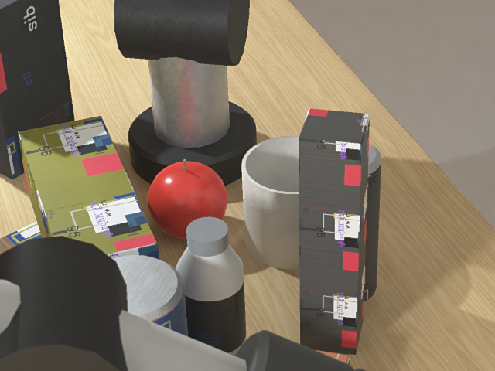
Looking at the surface at (250, 58) and the bottle located at (213, 286), the one further back is the surface at (250, 58).
Judging by eye, the surface at (57, 366) is 424 mm from the camera.
Between the surface at (128, 188) and the box located at (332, 228), the greater distance from the camera belongs to the surface at (128, 188).
